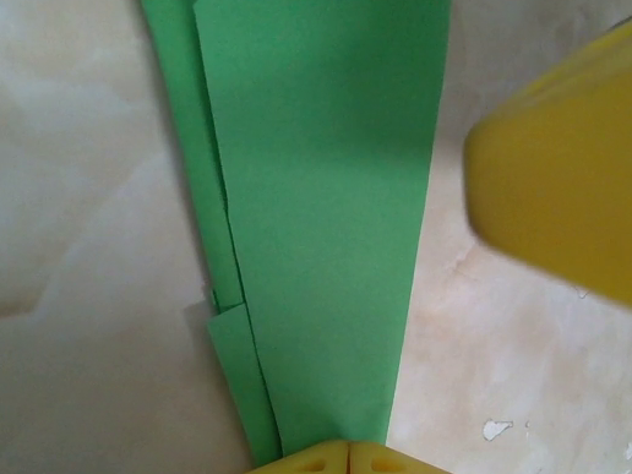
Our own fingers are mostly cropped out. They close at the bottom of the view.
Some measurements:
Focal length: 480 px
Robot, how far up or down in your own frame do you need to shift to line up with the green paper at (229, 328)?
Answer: Up by 3.2 cm.
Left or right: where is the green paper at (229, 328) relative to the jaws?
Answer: Left.
